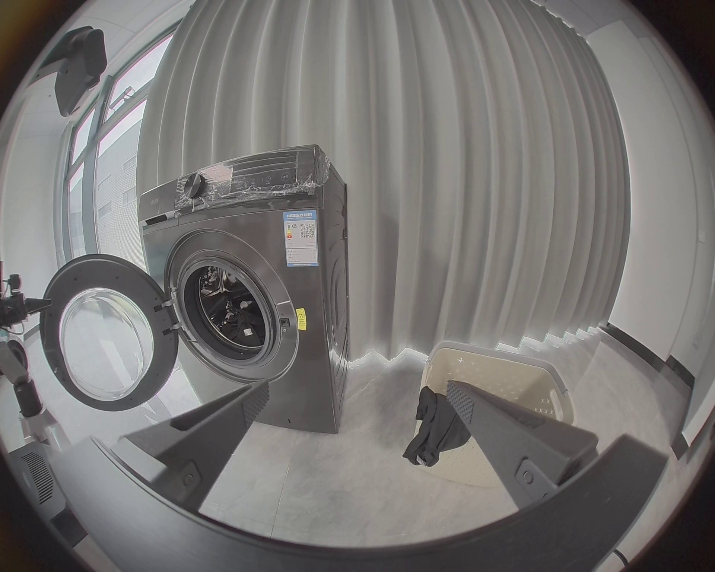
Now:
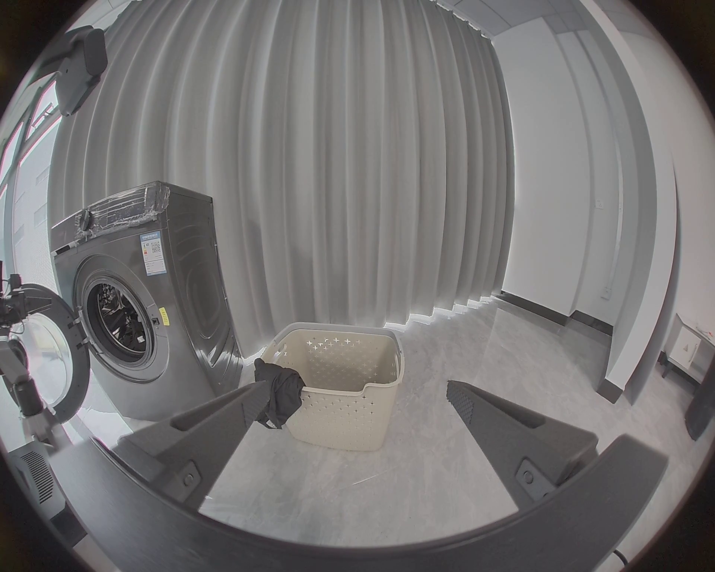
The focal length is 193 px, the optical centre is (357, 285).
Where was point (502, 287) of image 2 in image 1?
[608, 319]
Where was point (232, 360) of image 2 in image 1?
[344, 365]
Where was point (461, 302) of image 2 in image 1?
[571, 331]
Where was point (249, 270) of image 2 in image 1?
[374, 269]
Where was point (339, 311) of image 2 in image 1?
[458, 326]
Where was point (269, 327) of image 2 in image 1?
[383, 333]
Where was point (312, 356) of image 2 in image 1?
[450, 378]
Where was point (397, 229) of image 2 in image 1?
[532, 242]
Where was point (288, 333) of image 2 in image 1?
[436, 351]
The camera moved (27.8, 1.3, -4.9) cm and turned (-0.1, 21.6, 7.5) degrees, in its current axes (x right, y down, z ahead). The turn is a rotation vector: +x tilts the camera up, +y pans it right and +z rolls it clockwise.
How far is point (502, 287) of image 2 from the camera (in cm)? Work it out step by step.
Match in image 1: (608, 319)
Lens distortion: too large to triangulate
Depth ≈ 170.3 cm
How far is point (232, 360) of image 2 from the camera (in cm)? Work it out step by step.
Match in image 1: (344, 365)
Lens distortion: too large to triangulate
Depth ≈ 74.7 cm
